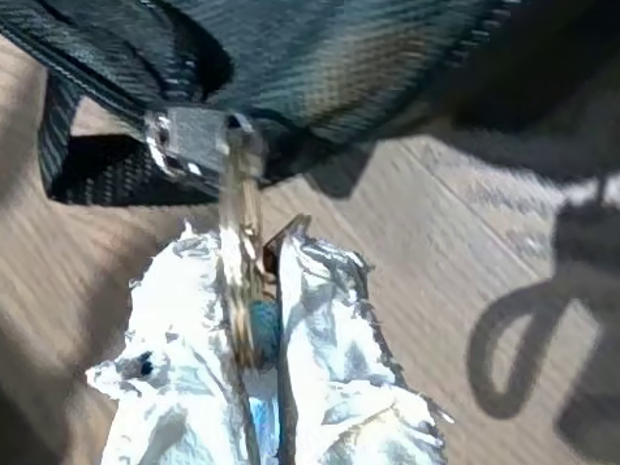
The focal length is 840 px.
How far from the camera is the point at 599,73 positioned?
275mm

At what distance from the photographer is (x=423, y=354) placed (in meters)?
0.318

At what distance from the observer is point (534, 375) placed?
30.0 centimetres

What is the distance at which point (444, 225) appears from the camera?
0.306 meters

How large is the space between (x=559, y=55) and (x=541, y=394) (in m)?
0.112

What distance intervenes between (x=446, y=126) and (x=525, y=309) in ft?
0.222

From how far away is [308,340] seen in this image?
0.101 metres

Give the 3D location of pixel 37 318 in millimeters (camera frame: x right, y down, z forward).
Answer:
(-138, 43, 411)

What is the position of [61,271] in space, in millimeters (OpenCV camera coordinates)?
(-120, 19, 395)

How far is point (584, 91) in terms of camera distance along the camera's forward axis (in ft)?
0.914

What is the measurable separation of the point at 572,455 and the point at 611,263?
0.068 meters

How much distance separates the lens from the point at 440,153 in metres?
0.302

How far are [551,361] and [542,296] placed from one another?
2.3 centimetres

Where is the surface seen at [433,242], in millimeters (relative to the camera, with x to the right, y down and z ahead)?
(42, 4, 309)

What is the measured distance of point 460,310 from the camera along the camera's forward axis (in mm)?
308

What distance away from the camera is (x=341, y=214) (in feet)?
1.059
